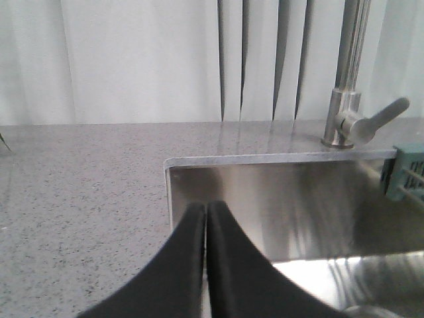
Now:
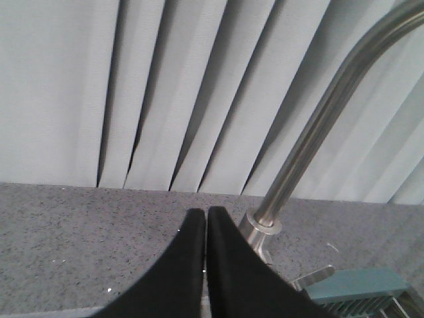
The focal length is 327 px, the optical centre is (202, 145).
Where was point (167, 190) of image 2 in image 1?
[271, 119]
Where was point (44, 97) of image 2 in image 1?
[184, 57]
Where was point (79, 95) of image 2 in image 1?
[204, 51]
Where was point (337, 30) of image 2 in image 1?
out of view
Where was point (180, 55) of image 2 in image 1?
[260, 9]
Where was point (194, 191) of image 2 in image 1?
[292, 118]
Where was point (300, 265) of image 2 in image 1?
[393, 141]
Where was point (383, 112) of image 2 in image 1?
out of view
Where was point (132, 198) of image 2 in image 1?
[248, 123]
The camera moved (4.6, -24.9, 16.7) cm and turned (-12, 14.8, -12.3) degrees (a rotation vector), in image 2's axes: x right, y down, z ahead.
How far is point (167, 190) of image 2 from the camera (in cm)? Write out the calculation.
Match in image 1: (271, 119)
Lens distortion: small
Corrected for the turn = (271, 119) rotated by (12, -14.8, 12.3) degrees = (198, 56)
Parallax in y = 56 − 190 = -134 px
Pixels from centre = 56 − 145 = -89 px
Depth = (focal length × move down − pixels from centre × move ahead) / parallax = (327 × (-24.9) − (-89) × 16.7) / (-134) = (-8142.3 − (-1486.3)) / (-134) = -6656 / (-134) = 49.7 cm
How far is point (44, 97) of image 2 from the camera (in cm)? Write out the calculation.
Match in image 1: (184, 57)
Lens distortion: small
Corrected for the turn = (184, 57) rotated by (12, -14.8, 12.3) degrees = (121, -40)
Parallax in y = -40 − 97 = -137 px
Pixels from centre = -40 − 145 = -185 px
Depth = (focal length × move down − pixels from centre × move ahead) / parallax = (327 × (-24.9) − (-185) × 16.7) / (-137) = (-8142.3 − (-3089.5)) / (-137) = -5052.8 / (-137) = 36.9 cm
